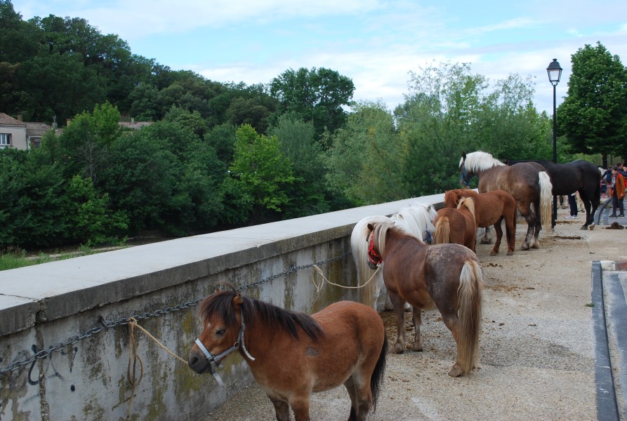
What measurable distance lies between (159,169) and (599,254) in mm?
46403

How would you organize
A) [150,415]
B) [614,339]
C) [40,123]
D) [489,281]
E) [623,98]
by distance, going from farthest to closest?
[40,123]
[623,98]
[489,281]
[614,339]
[150,415]

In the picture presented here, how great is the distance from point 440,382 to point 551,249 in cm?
880

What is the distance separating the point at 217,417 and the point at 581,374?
3.33m

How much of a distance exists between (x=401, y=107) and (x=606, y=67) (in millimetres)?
20506

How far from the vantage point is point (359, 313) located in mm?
3598

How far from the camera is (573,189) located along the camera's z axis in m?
14.5

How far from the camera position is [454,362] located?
5270 mm

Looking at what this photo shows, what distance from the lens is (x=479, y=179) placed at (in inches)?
539

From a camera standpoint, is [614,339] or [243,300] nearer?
[243,300]

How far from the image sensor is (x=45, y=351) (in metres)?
2.83

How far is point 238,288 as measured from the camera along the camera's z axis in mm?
4500

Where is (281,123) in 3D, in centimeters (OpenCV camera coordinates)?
(-438, -1185, 7194)

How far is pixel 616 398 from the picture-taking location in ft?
14.3

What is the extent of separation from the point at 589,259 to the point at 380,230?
7.24 m

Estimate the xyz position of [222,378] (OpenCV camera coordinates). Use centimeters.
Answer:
(-75, 138, 435)

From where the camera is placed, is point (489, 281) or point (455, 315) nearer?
point (455, 315)

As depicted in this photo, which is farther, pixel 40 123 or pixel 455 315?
pixel 40 123

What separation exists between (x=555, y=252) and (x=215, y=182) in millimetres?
54746

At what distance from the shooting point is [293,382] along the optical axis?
309 cm

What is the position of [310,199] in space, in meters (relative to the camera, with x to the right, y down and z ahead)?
(-0.35, -1.35, 65.75)

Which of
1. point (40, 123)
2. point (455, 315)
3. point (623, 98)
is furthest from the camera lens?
point (40, 123)

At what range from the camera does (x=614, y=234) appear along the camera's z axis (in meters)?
14.6
